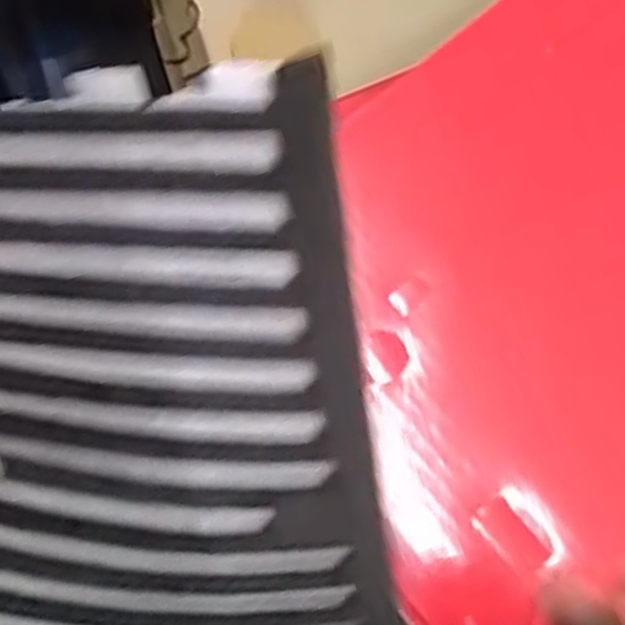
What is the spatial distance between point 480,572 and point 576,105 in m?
0.133

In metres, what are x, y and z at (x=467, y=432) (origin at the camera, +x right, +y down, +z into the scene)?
(0.040, 0.030, 0.266)

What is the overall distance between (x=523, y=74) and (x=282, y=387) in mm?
160

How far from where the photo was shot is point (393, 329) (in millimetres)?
269

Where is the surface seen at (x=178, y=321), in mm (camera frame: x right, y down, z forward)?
(-22, 1, 166)

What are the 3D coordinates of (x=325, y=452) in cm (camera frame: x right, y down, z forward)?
(0.2, 2.3, 17.2)

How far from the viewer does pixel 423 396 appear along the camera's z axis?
266mm

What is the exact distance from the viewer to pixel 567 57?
0.288 meters

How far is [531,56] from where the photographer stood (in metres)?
0.287

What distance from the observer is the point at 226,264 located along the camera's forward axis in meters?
0.158

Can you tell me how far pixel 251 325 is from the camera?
0.533 ft

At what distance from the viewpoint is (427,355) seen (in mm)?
270

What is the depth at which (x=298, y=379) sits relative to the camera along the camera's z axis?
6.53 inches

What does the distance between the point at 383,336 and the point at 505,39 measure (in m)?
0.096

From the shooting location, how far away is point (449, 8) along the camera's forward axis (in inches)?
12.70
